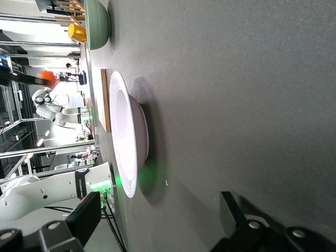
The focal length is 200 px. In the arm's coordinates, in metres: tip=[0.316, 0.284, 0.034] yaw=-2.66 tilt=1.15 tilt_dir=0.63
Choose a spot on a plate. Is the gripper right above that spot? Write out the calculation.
Plate: pixel (122, 138)
Spot straight below the gripper: (204, 187)
Offset right in the image ≈ -0.271 m
Offset up in the image ≈ -0.028 m (measured parallel to the ground, though from here the point appears above the landing spot)
Image right, in the arm's axes = (cos(yaw), sin(yaw)) = (cos(-2.66), sin(-2.66)) = (-0.886, -0.463)
Image up, in the arm's axes = (-sin(yaw), cos(yaw)) = (0.463, -0.886)
Move = offset right × image right + offset up × image up = -0.271 × (-0.886, -0.463) + (-0.028) × (0.463, -0.886) = (0.227, 0.150) m
New position = tip + move = (0.316, 0.284) + (0.227, 0.150) = (0.543, 0.434) m
Distance to move = √(0.227² + 0.150²) = 0.272 m
Lined up (within 0.02 m)? 0.272 ≥ 0.02, so no
